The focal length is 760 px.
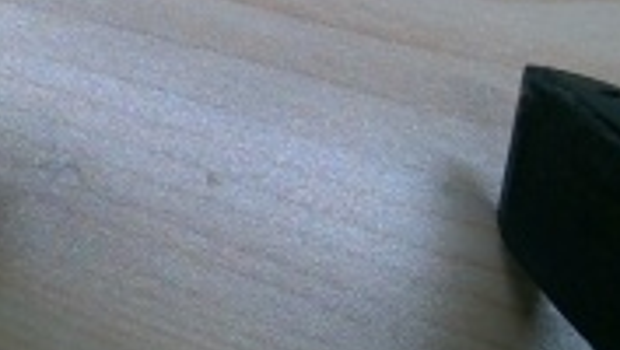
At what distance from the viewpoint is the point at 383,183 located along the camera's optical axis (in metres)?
0.11

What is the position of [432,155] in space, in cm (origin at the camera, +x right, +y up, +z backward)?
(1.7, 0.3, -11.3)

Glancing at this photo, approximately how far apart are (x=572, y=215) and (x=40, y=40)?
2.96 inches

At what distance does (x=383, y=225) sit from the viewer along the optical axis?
0.11 metres

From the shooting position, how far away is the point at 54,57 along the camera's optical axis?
4.27 inches

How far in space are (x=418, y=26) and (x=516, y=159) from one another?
0.113 ft

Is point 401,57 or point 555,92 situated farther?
point 401,57

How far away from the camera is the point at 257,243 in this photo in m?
0.10

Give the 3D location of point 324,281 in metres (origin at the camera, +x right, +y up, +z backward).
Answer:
(0.001, -0.014, -0.103)

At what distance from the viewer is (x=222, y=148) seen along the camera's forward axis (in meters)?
0.11

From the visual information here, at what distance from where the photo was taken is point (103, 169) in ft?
0.34

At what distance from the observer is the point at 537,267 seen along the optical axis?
103 millimetres

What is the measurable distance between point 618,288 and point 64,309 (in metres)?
0.06

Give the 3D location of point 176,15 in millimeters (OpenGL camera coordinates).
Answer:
(-21, 25, -114)

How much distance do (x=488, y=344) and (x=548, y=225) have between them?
0.85 inches

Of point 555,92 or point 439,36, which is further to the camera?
point 439,36

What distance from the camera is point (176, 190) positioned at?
10.4 centimetres

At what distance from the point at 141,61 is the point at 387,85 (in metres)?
0.04

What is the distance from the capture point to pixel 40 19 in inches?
4.35
